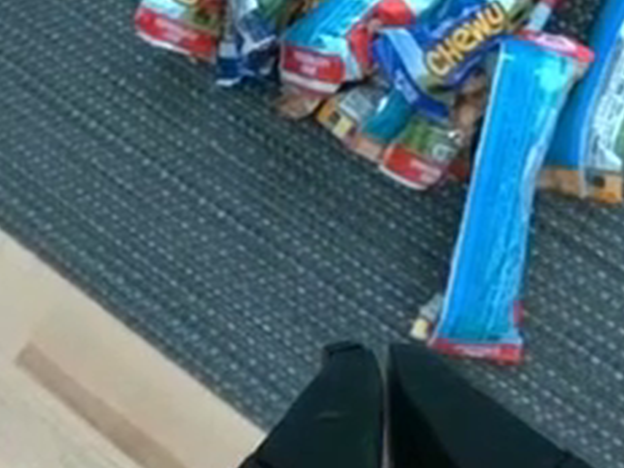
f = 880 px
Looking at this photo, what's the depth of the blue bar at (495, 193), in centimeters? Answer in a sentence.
It's 32.2 cm away.

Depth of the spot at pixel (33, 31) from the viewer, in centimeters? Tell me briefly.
40.9 cm.

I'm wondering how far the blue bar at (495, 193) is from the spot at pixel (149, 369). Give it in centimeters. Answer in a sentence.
I'd say 16.0 cm.

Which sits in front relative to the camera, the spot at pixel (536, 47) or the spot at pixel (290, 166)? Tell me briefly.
The spot at pixel (536, 47), by the look of it.

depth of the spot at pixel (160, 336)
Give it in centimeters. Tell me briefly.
About 37.2 cm from the camera.

